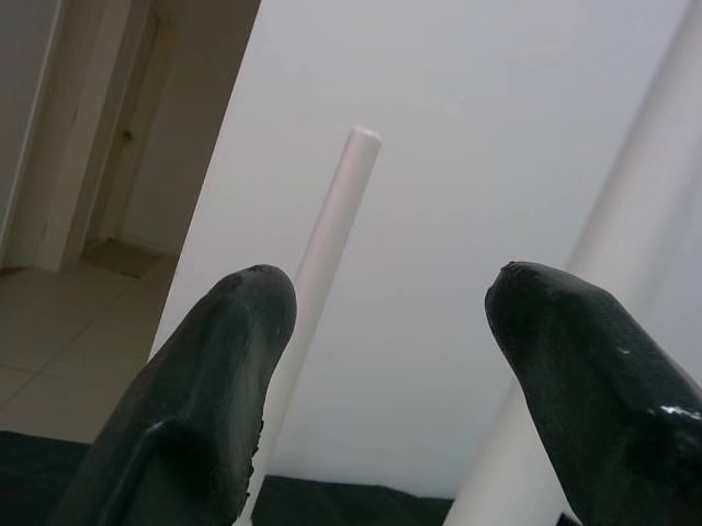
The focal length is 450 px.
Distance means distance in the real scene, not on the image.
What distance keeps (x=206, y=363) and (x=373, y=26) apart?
467 millimetres

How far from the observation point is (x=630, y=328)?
65 millimetres

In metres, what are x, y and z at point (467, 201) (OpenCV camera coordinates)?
(0.124, -0.068, 0.497)

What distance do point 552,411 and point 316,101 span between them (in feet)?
1.40

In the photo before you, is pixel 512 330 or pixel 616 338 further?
pixel 512 330

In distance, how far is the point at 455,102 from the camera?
47.9 centimetres

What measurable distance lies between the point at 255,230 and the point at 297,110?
0.13 meters

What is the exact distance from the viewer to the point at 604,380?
6.1cm

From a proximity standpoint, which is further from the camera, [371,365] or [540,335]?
[371,365]

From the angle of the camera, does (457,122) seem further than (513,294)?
Yes

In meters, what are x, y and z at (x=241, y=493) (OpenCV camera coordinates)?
(-0.018, 0.036, 0.069)

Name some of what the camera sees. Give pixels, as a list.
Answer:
- slim white leg (324, 263)

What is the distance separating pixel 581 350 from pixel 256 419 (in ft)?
0.17

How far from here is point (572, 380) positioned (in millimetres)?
70

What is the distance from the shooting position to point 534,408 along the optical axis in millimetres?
84

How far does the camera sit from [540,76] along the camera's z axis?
488 millimetres

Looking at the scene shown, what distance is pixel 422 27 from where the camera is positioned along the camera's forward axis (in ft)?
1.51

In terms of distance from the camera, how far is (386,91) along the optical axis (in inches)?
18.28
